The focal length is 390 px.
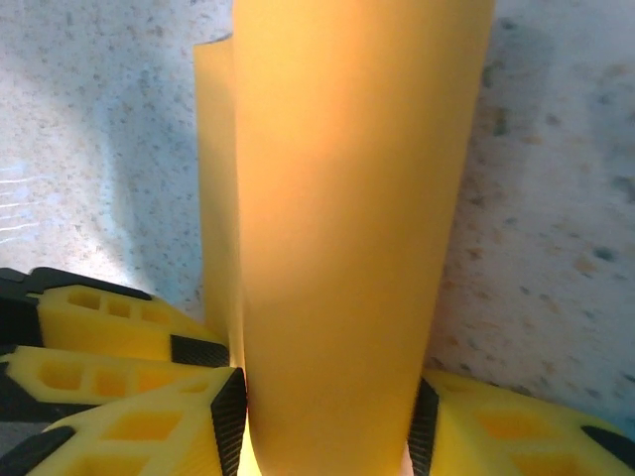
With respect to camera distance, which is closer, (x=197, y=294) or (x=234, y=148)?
(x=234, y=148)

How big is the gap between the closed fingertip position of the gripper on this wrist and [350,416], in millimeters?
17

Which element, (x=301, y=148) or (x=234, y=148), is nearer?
(x=301, y=148)

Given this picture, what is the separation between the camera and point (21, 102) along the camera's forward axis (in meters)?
0.23

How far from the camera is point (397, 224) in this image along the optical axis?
6.2cm

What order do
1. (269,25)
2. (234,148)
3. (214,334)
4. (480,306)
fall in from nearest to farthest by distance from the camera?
1. (269,25)
2. (480,306)
3. (234,148)
4. (214,334)

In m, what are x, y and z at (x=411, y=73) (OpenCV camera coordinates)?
(0.013, -0.023, 0.053)

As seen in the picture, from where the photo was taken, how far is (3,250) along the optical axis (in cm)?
35.8

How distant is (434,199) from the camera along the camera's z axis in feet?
0.21

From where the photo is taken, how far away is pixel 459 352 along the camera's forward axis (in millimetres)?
84

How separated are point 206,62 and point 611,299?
0.11 metres

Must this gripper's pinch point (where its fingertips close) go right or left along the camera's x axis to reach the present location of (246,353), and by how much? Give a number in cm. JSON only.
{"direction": "left", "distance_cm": 1.8}

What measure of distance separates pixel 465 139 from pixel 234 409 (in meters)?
0.07

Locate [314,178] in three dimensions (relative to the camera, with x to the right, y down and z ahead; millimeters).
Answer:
(-1, -10, 60)

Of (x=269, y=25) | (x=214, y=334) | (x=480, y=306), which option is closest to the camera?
(x=269, y=25)

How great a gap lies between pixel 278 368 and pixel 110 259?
154mm

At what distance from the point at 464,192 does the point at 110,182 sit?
16.0 cm

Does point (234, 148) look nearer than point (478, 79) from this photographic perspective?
No

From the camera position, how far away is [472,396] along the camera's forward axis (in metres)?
0.07

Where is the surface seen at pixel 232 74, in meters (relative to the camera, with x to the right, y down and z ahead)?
(-0.023, -0.045, 0.103)

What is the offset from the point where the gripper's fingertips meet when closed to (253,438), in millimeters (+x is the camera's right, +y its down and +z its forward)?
(-18, 15, 4)

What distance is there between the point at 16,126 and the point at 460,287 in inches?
11.40

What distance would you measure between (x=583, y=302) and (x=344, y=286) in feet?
0.14

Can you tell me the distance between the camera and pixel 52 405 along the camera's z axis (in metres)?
0.09

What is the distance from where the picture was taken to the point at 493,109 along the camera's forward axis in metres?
0.07

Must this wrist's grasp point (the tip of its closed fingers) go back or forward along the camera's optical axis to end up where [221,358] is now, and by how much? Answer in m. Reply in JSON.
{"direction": "forward", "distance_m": 0.049}

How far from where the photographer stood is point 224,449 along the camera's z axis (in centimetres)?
7.8
